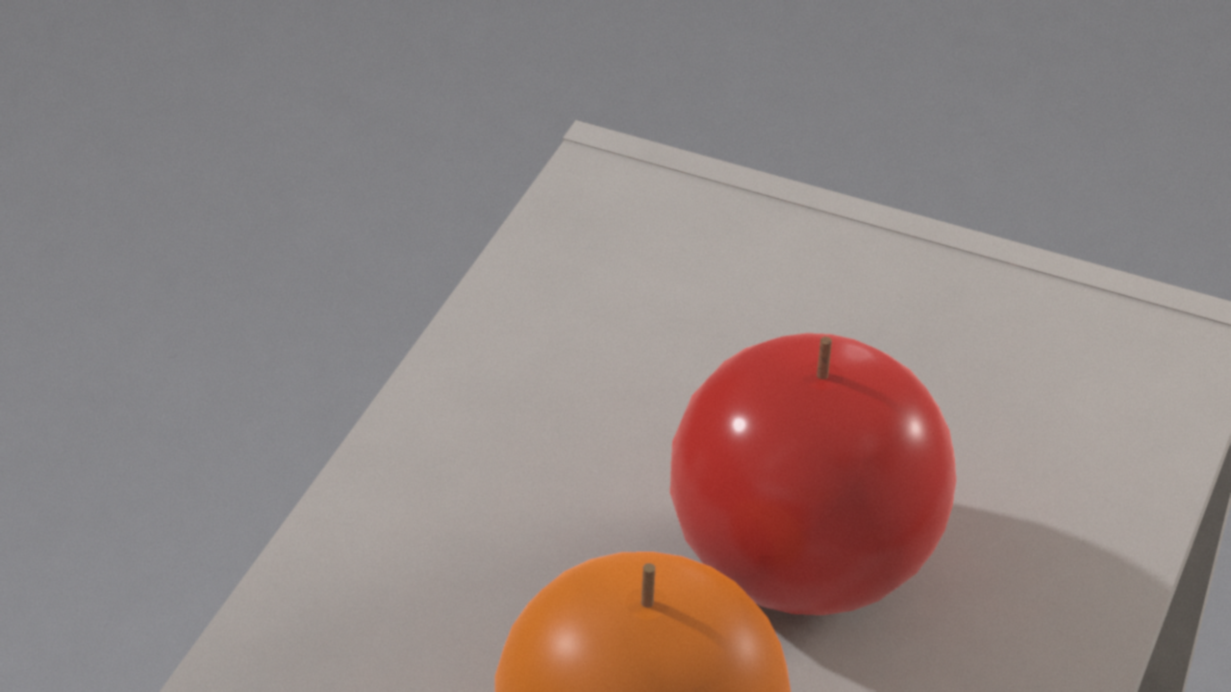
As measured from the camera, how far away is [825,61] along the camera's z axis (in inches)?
111.08

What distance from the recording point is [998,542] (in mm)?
646

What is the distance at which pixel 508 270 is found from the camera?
0.71 m

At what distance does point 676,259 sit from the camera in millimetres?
721

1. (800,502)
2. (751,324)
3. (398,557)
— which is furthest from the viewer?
(751,324)

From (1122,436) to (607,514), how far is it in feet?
0.42

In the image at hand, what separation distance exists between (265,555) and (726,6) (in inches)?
90.48

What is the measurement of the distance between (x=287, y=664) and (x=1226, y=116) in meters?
2.28

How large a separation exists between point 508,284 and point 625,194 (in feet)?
0.16

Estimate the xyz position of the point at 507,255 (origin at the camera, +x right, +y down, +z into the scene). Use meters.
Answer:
(-0.028, -0.024, 0.720)

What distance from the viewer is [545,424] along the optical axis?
67.2 centimetres

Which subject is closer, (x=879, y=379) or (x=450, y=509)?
(x=879, y=379)

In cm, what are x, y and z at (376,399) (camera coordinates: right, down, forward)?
(-5.8, 1.3, 67.7)

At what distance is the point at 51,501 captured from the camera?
2.31 metres

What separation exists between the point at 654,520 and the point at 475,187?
2014 millimetres

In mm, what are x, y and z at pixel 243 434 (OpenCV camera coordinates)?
(-319, 76, 2381)

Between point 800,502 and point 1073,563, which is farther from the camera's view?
point 1073,563

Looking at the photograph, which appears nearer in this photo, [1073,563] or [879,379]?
[879,379]

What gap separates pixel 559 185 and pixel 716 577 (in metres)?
0.20

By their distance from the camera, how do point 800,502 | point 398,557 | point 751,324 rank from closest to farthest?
point 800,502, point 398,557, point 751,324

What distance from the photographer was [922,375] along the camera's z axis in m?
0.69

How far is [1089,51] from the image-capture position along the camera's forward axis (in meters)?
2.85

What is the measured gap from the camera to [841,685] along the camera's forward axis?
2.005 feet
